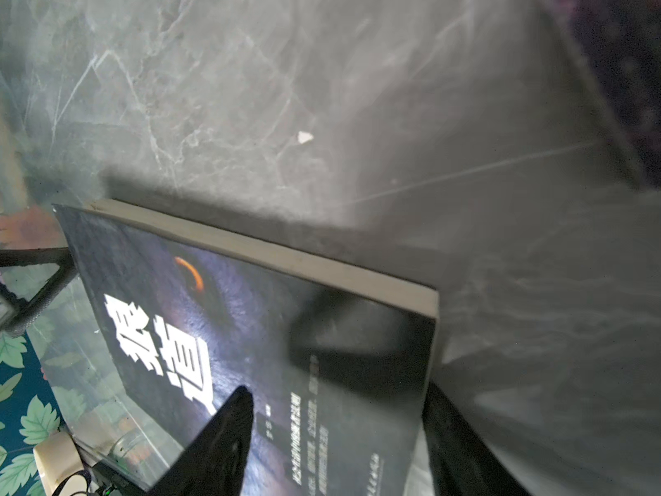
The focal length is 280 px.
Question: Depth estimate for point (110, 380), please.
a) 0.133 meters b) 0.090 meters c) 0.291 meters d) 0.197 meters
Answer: c) 0.291 meters

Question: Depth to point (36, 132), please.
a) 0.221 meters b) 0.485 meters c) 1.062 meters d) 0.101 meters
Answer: a) 0.221 meters

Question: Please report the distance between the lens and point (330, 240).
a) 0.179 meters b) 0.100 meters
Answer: b) 0.100 meters

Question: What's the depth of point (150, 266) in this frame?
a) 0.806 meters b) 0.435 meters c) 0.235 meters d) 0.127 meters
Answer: d) 0.127 meters

